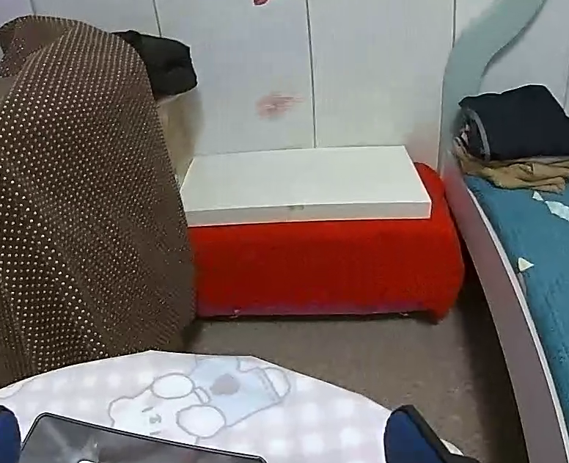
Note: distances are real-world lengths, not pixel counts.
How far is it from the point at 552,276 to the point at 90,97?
2.959 feet

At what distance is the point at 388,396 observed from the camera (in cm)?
106.5

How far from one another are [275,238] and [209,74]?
0.498m

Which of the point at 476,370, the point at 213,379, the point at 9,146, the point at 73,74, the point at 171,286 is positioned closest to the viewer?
the point at 213,379

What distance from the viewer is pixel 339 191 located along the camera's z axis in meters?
1.106

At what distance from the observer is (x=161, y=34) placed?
43.87 inches

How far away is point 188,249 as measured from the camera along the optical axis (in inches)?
41.44

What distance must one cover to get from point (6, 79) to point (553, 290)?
3.596ft

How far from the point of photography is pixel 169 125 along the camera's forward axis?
3.851 feet

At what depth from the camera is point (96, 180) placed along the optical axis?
2.309 ft

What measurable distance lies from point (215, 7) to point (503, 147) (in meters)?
0.785

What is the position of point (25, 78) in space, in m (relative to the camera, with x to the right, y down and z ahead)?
(-0.383, -0.249, 0.586)

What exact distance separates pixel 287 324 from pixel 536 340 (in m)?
0.727

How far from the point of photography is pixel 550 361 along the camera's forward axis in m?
0.650

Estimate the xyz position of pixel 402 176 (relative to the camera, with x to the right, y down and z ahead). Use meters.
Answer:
(0.308, -0.145, 1.149)

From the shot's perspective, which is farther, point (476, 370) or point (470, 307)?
point (470, 307)

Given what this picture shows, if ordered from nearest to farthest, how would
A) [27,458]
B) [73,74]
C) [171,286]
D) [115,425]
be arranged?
[27,458] < [115,425] < [73,74] < [171,286]

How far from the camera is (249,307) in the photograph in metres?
1.199

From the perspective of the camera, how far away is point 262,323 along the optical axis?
50.01 inches

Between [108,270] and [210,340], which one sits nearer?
[108,270]

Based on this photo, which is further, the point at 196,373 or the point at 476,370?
the point at 476,370

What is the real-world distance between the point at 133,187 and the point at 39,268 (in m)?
0.286

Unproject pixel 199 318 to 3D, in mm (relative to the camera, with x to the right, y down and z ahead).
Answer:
(-248, 253, 1294)
